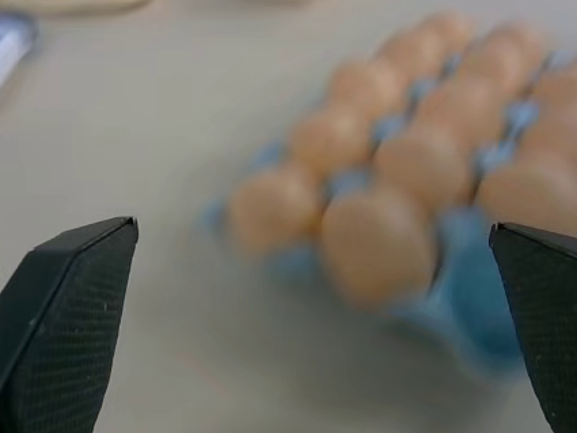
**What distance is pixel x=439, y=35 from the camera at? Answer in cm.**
Roughly 29.9 centimetres.

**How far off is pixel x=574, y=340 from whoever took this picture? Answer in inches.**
Depth: 3.0 inches.

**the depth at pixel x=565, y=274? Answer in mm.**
That's 80 millimetres.

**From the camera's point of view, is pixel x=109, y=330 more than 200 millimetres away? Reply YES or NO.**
NO.

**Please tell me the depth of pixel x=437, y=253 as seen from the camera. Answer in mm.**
That's 180 millimetres.

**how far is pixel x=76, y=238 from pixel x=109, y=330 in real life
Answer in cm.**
I get 1.6 centimetres.

